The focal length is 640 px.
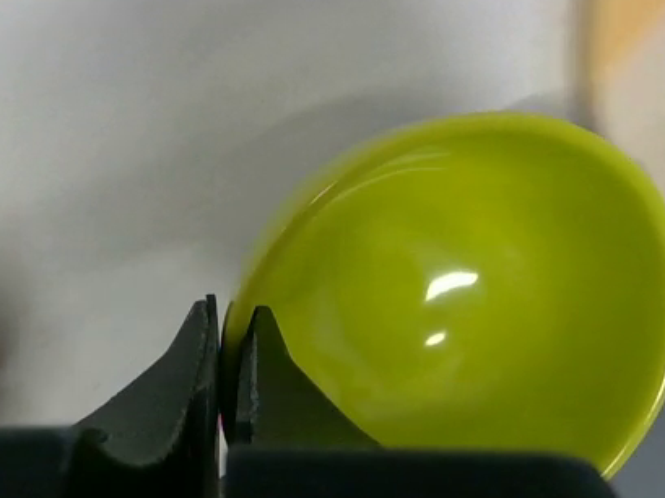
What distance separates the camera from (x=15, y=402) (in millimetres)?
199

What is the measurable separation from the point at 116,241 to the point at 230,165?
0.044 meters

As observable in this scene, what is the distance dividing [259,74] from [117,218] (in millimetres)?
64

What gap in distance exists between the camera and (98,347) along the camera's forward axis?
20.5 cm

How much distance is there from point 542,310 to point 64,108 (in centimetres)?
14.3

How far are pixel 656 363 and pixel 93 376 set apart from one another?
166mm

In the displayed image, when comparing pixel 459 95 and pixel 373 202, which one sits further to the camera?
pixel 459 95

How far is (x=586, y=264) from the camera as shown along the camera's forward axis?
165 millimetres

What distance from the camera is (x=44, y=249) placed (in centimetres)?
18.6

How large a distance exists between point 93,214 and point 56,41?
0.052 metres

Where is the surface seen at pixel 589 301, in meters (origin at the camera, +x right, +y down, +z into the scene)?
(0.065, 0.013, 0.169)

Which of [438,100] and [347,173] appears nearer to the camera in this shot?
[347,173]

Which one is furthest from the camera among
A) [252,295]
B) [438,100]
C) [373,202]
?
[438,100]

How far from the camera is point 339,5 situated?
0.667 feet

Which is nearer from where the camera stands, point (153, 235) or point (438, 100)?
point (153, 235)

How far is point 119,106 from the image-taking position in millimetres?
182

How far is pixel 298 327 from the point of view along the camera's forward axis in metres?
0.165

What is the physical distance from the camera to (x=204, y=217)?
0.679 ft

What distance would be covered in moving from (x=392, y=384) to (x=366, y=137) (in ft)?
0.293

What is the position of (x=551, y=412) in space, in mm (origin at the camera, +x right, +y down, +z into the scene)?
(58, 44, 176)

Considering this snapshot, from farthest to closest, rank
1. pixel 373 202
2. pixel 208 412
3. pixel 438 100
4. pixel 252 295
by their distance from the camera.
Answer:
pixel 438 100, pixel 373 202, pixel 252 295, pixel 208 412

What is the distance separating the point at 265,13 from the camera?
19.3 centimetres

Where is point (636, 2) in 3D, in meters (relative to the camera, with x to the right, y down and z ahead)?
(0.116, -0.095, 0.255)
